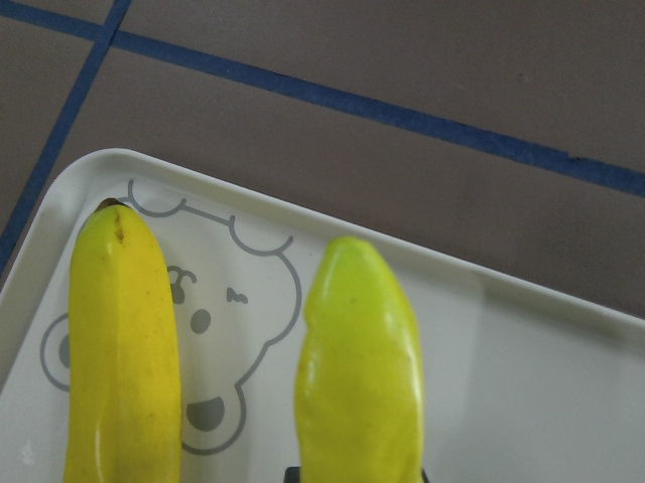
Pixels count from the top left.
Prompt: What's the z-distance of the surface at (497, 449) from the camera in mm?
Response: approximately 174 mm

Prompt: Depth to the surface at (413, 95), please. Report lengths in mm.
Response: approximately 210 mm

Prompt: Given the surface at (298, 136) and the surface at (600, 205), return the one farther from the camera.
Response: the surface at (298, 136)

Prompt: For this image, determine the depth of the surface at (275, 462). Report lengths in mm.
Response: approximately 187 mm

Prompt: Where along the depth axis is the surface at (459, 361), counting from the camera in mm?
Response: approximately 183 mm

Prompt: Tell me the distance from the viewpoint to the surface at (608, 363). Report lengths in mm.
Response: approximately 174 mm

